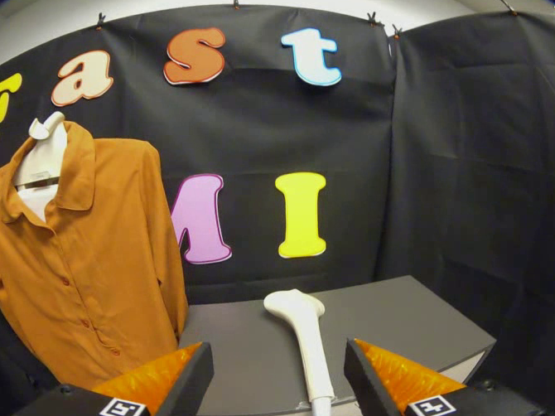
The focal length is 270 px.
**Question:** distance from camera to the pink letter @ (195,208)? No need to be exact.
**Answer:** 785 mm

